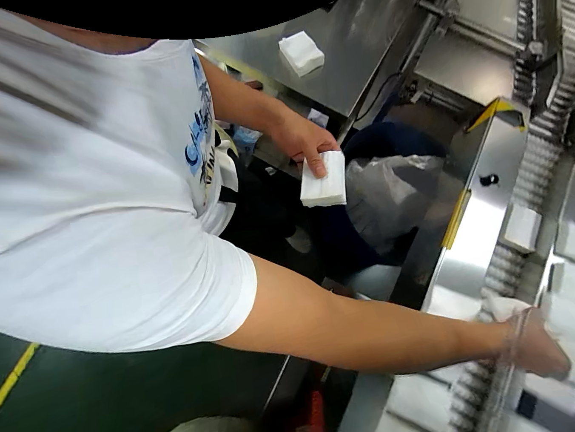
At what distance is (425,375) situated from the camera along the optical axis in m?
0.482

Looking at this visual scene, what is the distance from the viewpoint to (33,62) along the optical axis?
138mm

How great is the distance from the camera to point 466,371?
1.740 feet

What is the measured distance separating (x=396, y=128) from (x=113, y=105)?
1.222 metres

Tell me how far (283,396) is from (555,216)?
46.84 inches

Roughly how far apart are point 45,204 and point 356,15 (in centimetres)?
88.8

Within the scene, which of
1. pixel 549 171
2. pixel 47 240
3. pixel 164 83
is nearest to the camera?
pixel 47 240

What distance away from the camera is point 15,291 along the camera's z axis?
127 mm

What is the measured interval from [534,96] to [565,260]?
440mm

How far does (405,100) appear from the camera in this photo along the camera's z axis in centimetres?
107.3

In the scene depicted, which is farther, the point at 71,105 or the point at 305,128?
the point at 305,128

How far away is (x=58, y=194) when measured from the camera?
0.133 metres

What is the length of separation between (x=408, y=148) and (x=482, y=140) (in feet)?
1.897

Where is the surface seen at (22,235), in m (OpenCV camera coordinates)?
(-0.127, 0.009, 0.123)

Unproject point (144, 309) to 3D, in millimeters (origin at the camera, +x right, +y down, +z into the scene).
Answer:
(-89, 58, 160)

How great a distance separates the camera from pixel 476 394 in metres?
0.533

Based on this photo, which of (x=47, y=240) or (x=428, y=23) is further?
(x=428, y=23)

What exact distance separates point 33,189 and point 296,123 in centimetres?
37.0

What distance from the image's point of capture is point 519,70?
28.34 inches

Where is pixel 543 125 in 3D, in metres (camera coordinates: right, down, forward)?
(0.685, -0.243, 0.686)

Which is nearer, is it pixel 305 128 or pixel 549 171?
pixel 305 128

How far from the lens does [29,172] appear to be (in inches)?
5.05

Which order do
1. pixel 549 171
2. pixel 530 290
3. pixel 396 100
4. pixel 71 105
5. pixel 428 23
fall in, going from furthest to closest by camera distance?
1. pixel 396 100
2. pixel 428 23
3. pixel 549 171
4. pixel 530 290
5. pixel 71 105
